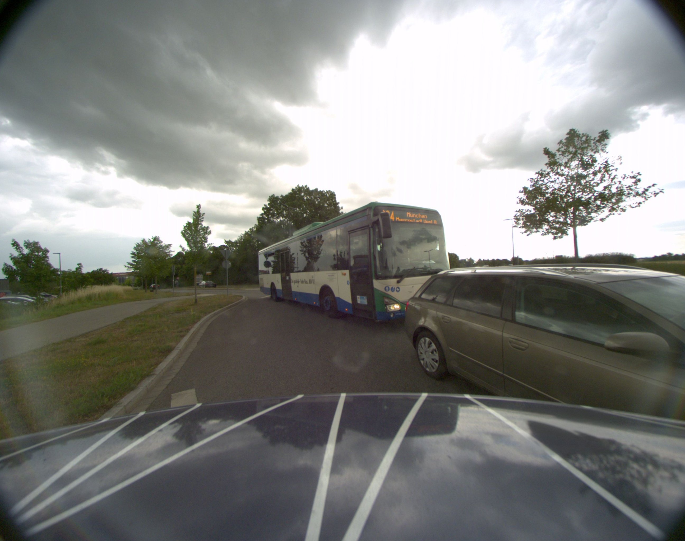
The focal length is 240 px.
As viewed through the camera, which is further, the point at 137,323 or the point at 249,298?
the point at 249,298

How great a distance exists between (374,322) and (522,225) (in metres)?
14.7

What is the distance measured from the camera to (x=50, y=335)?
7179 millimetres

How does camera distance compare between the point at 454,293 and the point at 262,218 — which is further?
the point at 262,218

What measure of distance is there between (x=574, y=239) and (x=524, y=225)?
2545mm

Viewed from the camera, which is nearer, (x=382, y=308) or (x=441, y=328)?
(x=441, y=328)

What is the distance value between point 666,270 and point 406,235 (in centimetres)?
1163

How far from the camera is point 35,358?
5.00 m

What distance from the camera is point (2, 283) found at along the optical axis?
159 ft

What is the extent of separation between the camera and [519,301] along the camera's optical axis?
2127mm

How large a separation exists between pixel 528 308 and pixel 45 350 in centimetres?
945

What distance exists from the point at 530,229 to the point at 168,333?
65.1ft

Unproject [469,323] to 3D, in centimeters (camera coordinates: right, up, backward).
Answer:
(159, -64, -305)

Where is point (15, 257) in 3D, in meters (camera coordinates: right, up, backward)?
(-27.86, 1.33, -20.42)

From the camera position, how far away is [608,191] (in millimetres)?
12990

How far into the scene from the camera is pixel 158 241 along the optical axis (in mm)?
25424

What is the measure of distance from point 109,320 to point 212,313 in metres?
3.78

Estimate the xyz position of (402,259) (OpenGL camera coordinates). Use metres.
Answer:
(1.71, 0.39, -7.07)

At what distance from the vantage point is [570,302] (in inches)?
70.3

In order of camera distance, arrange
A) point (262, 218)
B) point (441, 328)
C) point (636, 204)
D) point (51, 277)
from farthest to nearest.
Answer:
point (262, 218)
point (51, 277)
point (636, 204)
point (441, 328)

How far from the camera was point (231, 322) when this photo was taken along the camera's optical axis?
8437 mm

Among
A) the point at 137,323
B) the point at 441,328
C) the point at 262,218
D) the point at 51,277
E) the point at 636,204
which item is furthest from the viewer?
the point at 262,218

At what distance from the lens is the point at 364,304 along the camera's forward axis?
5.61 m
